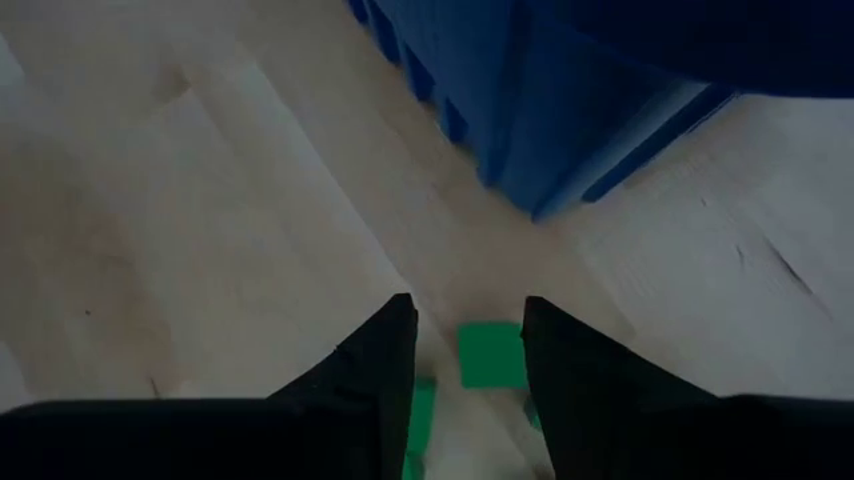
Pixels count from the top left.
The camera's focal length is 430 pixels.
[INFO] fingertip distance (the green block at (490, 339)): 9.8 centimetres
